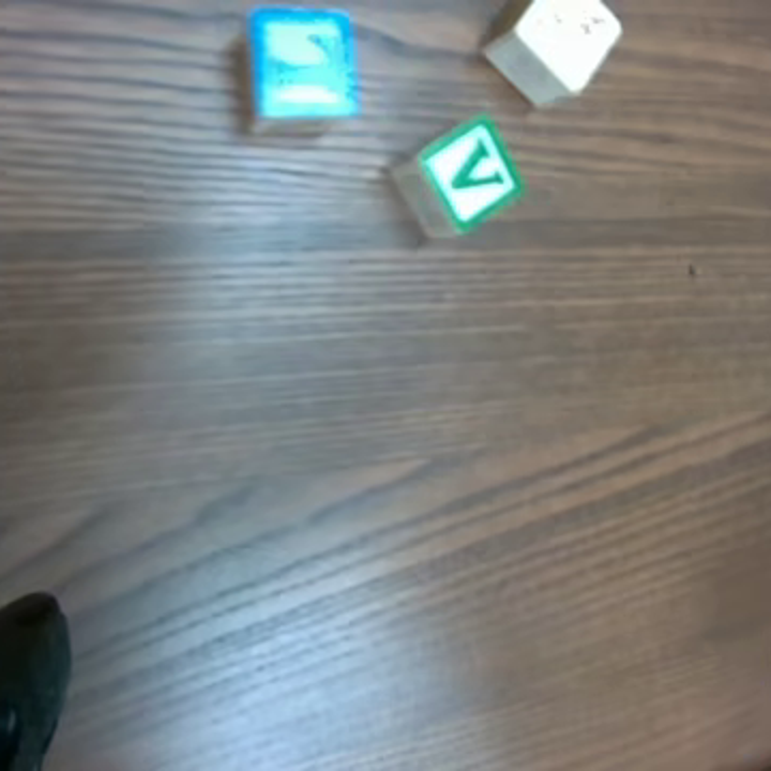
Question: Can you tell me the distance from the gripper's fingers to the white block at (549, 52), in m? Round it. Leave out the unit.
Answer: 0.21

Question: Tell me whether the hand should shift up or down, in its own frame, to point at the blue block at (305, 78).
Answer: up

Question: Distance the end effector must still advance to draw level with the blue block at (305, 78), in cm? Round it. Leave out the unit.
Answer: 15

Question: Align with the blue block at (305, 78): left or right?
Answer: left

